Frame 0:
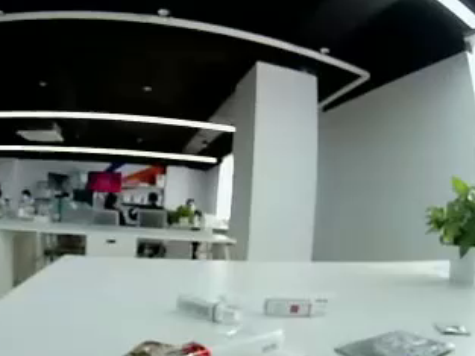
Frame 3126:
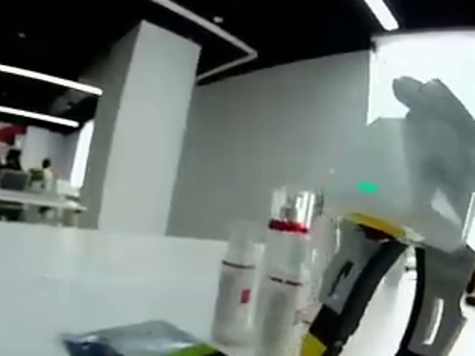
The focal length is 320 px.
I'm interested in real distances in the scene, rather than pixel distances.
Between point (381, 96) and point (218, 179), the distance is 1.81 meters.
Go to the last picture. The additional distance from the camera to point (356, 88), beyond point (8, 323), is 2.36 meters.
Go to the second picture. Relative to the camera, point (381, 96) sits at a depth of 2.40 meters.
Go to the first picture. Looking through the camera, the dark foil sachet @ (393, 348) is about 0.37 meters away.
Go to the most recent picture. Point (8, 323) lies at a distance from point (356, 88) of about 2.81 meters.
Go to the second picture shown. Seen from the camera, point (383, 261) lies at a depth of 0.18 meters.
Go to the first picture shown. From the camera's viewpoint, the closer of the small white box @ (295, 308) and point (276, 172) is the small white box @ (295, 308).
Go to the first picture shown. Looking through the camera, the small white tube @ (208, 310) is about 0.51 meters away.
